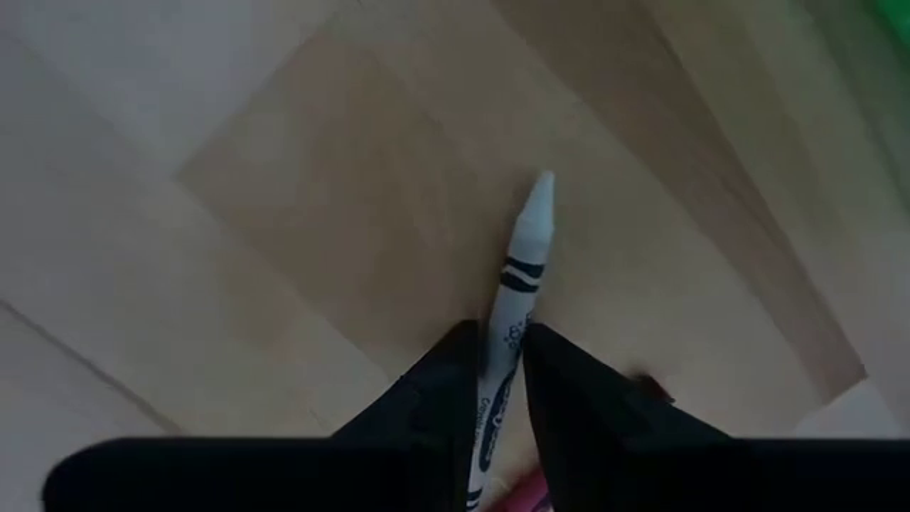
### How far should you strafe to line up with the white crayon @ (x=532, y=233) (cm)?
0.4 right

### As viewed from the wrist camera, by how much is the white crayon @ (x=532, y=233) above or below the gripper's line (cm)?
2.8 up

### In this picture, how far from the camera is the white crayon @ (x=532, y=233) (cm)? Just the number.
9.3

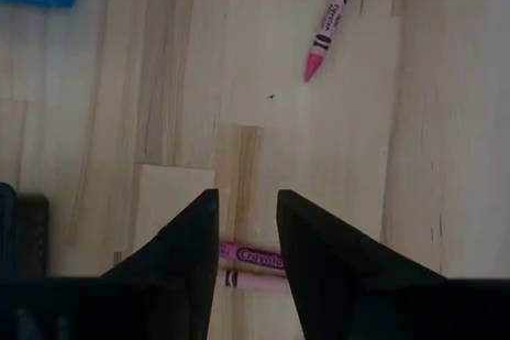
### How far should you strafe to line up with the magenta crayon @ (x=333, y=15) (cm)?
4.8 right

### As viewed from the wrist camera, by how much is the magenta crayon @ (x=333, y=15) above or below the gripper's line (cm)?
5.6 up

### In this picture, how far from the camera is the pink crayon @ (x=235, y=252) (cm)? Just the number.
19.3

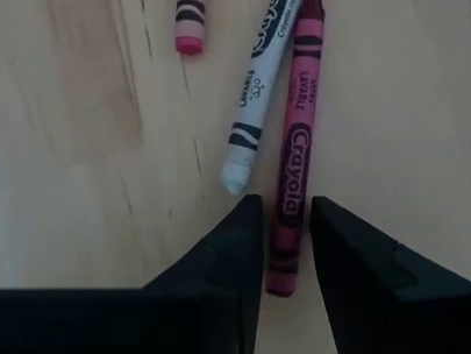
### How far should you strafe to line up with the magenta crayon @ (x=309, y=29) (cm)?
0.6 right

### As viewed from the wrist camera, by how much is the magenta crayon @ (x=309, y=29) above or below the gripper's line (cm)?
4.9 up

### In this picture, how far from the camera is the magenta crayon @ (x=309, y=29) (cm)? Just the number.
11.1

